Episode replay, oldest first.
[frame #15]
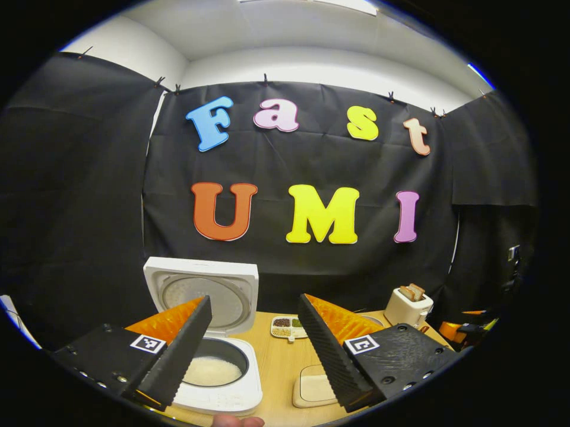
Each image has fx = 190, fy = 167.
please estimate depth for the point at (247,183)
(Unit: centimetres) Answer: 83.1
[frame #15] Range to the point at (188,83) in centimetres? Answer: 80.6
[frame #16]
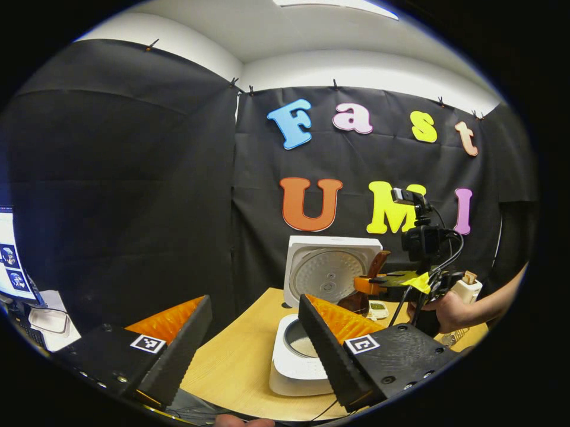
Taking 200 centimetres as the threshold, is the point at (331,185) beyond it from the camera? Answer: No
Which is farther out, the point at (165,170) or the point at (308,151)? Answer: point at (308,151)
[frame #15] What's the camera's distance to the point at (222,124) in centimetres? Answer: 81.4
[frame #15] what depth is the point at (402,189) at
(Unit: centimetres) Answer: 81.0
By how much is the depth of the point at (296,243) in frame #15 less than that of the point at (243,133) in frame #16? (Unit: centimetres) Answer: 15.5
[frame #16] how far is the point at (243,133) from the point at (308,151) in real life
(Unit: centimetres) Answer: 39.9
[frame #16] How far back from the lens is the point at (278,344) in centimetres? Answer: 30.8
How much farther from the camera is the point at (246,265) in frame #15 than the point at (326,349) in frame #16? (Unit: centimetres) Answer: 24.8
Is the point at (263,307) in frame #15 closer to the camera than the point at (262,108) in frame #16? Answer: Yes
